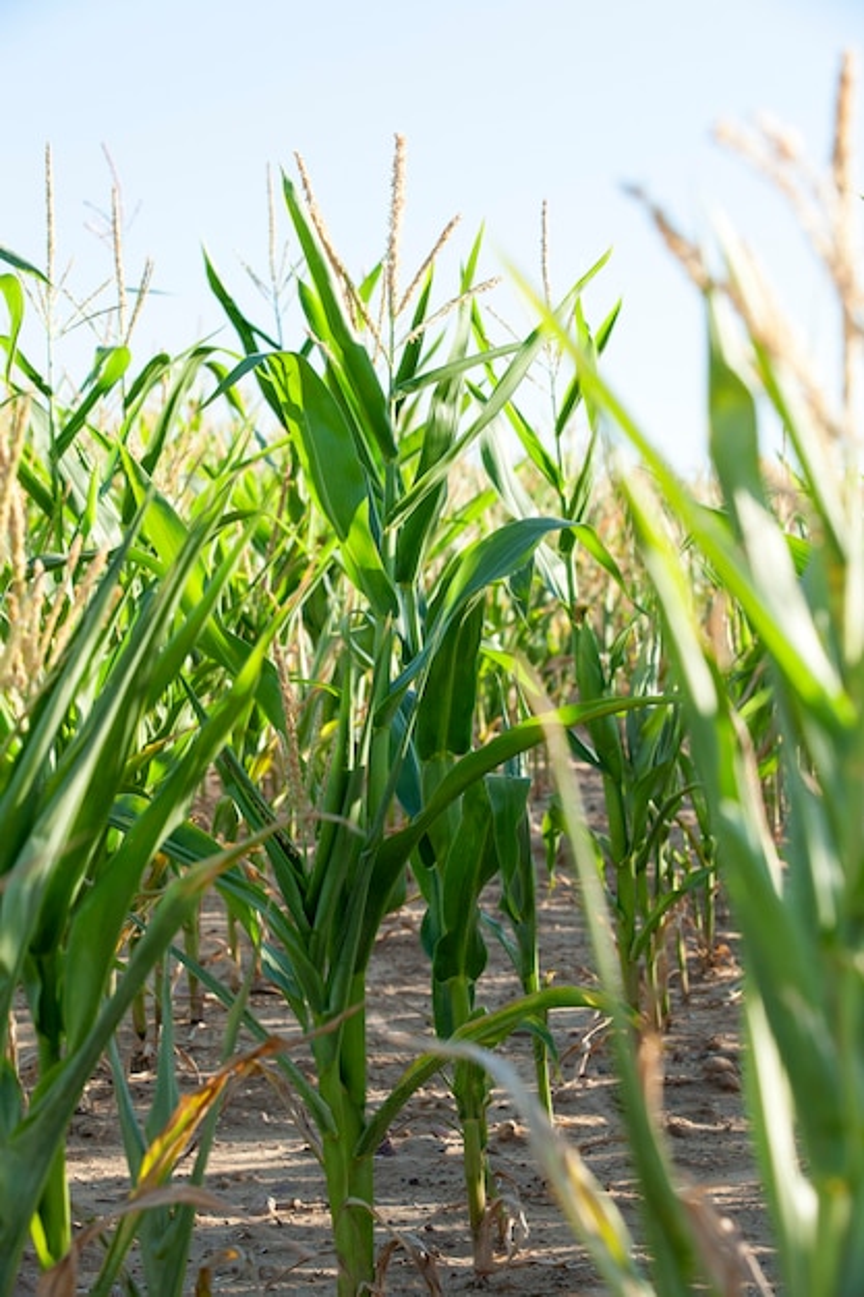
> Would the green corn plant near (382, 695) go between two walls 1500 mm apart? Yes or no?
yes
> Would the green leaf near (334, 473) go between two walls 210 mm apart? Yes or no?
yes
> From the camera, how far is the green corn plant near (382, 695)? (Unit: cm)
334.6
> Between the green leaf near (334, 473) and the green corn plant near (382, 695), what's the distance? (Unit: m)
0.373
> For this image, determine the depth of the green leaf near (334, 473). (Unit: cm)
345.0
